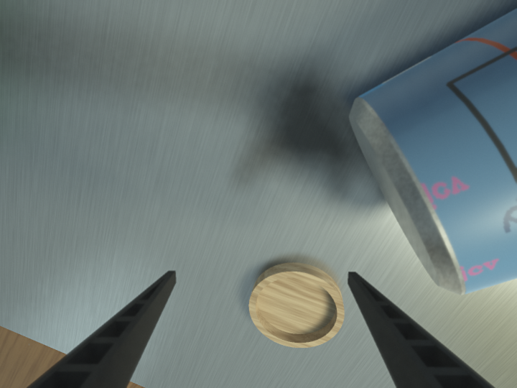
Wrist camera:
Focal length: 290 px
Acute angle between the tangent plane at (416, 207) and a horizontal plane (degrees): 48
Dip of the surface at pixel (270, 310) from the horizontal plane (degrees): 0
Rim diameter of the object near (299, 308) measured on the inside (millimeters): 46
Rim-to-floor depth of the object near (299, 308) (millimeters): 7
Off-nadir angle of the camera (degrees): 22
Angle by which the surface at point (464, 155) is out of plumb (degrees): 60
